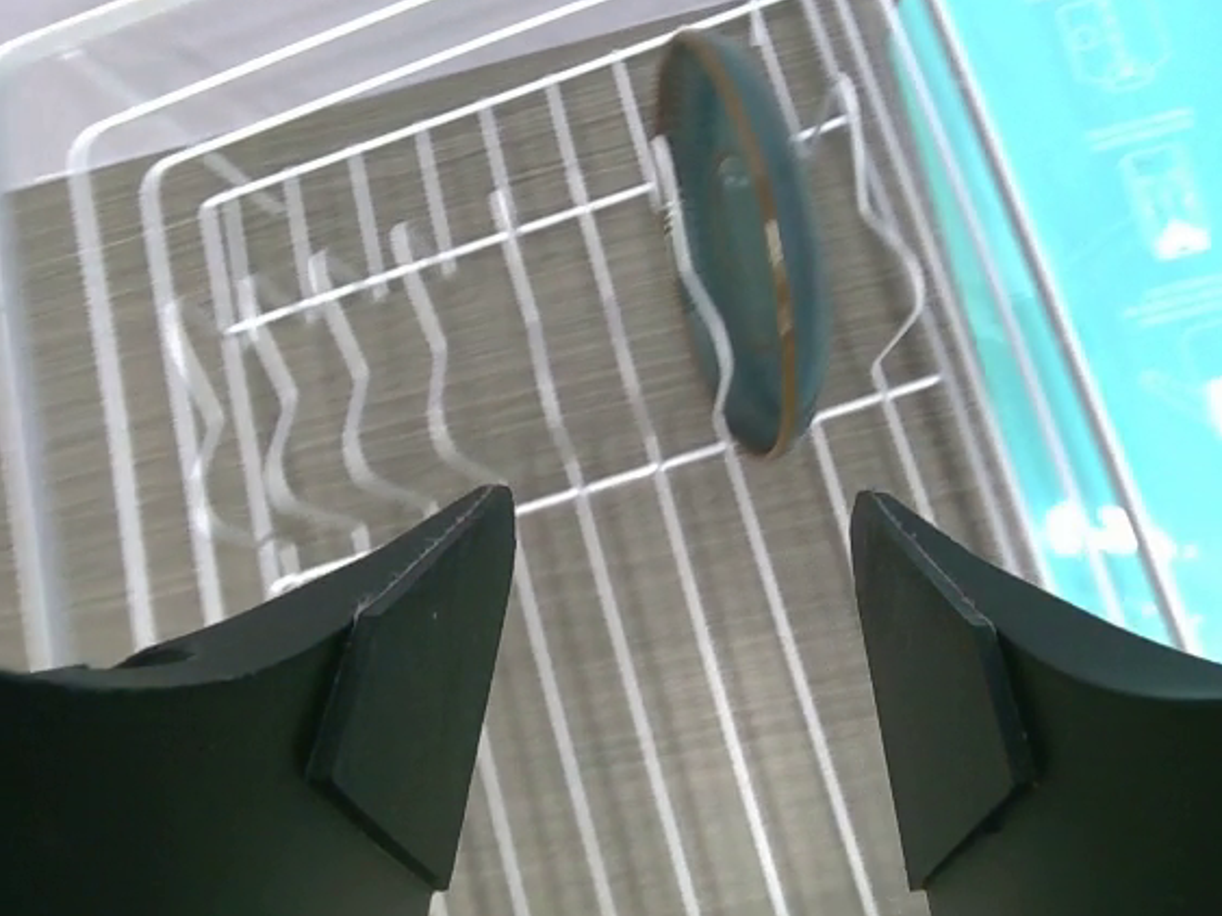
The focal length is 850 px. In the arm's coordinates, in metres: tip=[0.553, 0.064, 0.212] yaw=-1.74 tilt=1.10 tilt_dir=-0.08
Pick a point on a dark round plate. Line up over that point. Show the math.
Dark round plate: pixel (730, 235)
Spot straight below the gripper: (768, 558)
Error right in the image: about -0.005 m
Error up in the image: about 0.098 m
Image right, in the arm's axes = (cos(yaw), sin(yaw)) = (cos(-1.74), sin(-1.74)) = (-0.168, -0.986)
Image up, in the arm's axes = (-sin(yaw), cos(yaw)) = (0.986, -0.168)
Move = error right * image right + error up * image up = -0.005 * (-0.168, -0.986) + 0.098 * (0.986, -0.168) = (0.097, -0.012) m
New position = tip + move = (0.553, 0.064) + (0.097, -0.012) = (0.650, 0.052) m
Distance to move = sqrt(0.097^2 + (-0.012)^2) = 0.098 m
Lined up already (within 0.02 m)? 0.098 >= 0.02, so no
